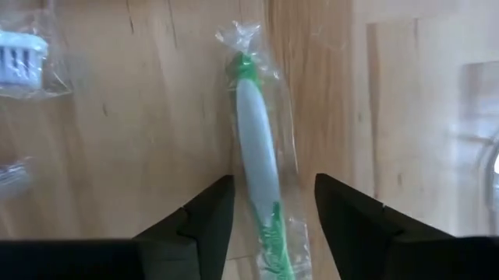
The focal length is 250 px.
**Question:** The wrapped green-and-white toothbrush @ (258, 167) — how much sideways and how much up or down to line up in mm?
**Answer:** left 9 and up 9

